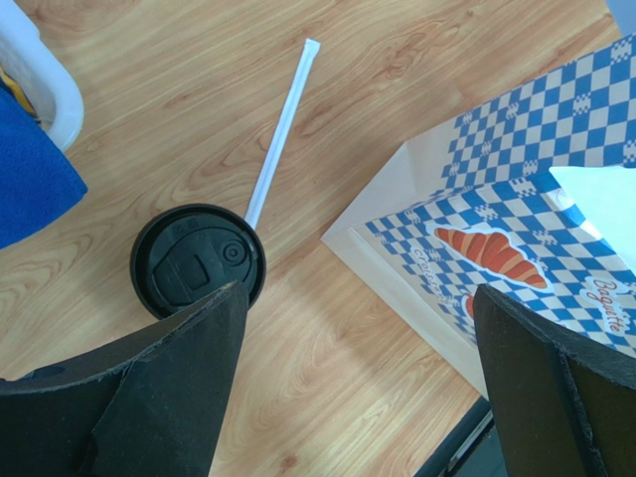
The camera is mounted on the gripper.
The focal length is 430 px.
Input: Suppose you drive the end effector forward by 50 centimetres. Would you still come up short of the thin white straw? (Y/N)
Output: N.
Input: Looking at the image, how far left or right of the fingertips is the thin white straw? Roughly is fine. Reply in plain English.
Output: To line the gripper up with the thin white straw, it needs to move 5 centimetres left.
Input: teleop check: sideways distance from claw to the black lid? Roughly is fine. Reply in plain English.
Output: Taken left-right from the claw, the black lid is located 11 centimetres left.
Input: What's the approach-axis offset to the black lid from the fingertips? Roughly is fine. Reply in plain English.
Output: Depth-wise, along the approach, the black lid lies in front of the fingers by 9 centimetres.
